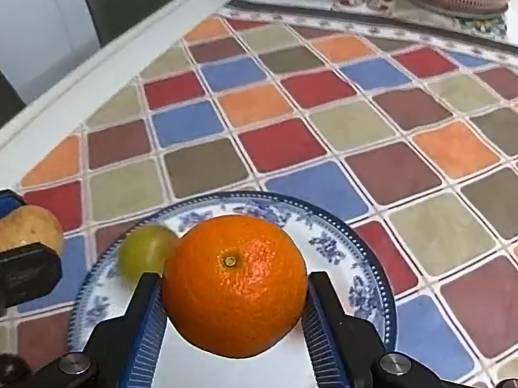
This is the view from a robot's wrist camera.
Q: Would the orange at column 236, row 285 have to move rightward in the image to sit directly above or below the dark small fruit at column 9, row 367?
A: No.
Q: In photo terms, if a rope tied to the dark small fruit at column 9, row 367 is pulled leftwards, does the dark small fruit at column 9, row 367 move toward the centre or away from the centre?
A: Away from the centre.
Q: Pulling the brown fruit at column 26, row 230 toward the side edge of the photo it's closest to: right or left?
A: Left.
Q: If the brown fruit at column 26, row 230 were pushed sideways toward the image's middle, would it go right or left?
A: Right.
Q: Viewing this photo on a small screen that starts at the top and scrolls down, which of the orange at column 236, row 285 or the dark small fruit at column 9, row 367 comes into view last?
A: The dark small fruit.
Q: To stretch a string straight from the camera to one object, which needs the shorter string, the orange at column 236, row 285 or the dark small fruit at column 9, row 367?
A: The orange.
